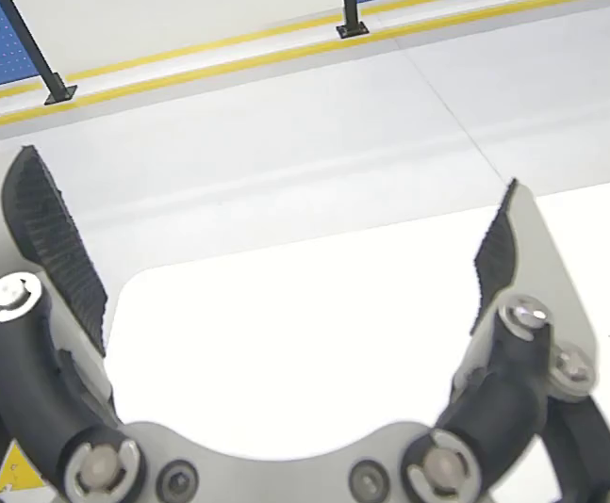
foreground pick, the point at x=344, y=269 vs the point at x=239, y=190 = the point at x=344, y=269
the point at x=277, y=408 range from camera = 37.7 centimeters
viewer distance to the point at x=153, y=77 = 194.5 centimeters
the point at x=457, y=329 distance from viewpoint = 39.4 centimeters
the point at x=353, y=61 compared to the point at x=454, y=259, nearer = the point at x=454, y=259
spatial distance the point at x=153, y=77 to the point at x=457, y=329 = 195.2 centimeters
